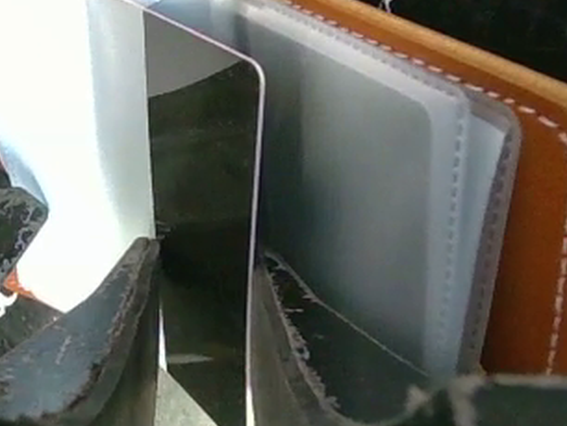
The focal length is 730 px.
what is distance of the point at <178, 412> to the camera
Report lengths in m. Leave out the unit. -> 0.198
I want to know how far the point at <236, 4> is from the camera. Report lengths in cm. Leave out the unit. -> 11.7
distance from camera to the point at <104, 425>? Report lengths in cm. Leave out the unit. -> 7.8
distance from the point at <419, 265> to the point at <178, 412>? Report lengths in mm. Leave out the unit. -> 119
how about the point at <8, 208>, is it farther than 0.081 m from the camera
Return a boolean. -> True
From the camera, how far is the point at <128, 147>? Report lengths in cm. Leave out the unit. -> 14.3
